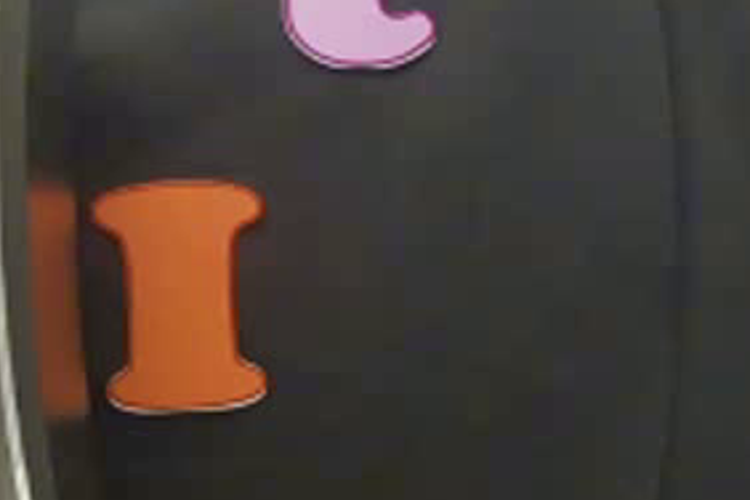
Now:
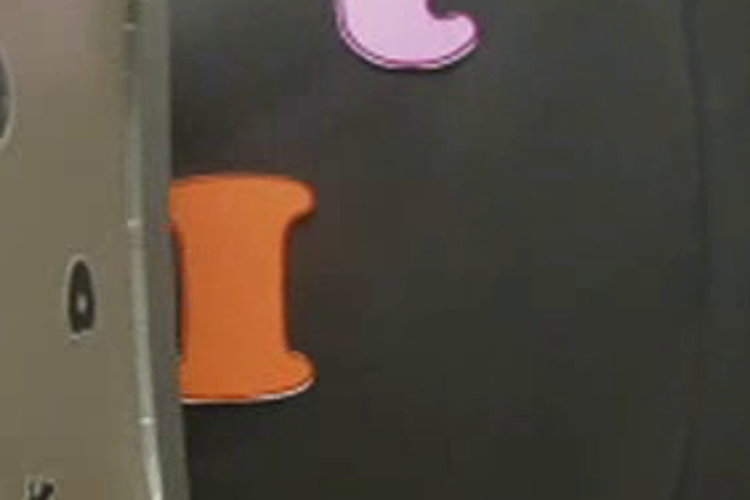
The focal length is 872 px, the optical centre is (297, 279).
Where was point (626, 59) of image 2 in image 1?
[596, 54]
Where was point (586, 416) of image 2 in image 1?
[557, 428]
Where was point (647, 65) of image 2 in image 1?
[620, 60]
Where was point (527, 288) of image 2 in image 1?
[491, 295]
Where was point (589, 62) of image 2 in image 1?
[555, 58]
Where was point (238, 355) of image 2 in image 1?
[186, 365]
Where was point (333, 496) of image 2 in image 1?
out of view
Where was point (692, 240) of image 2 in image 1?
[671, 243]
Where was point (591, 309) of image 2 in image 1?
[561, 317]
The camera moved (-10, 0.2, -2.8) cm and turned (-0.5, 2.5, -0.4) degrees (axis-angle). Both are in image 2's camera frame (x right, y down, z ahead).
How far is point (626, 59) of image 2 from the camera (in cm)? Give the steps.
Match in image 1: (596, 54)
Lens distortion: too large to triangulate
Depth ≈ 105.8 cm
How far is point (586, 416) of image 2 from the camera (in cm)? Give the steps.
Match in image 1: (557, 428)
Lens distortion: too large to triangulate
Depth ≈ 107.4 cm
